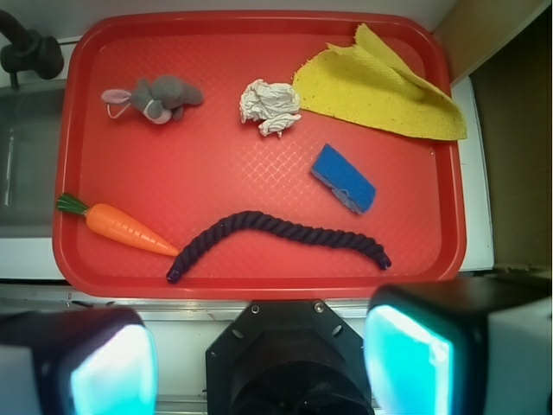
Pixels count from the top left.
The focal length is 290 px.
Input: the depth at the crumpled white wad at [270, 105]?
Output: I'd estimate 253 mm.
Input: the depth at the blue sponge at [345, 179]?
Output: I'd estimate 268 mm.
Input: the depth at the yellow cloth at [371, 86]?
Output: I'd estimate 280 mm.
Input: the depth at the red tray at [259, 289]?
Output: I'd estimate 260 mm.
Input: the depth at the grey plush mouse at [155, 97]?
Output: I'd estimate 255 mm.
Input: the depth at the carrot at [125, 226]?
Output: I'd estimate 262 mm.
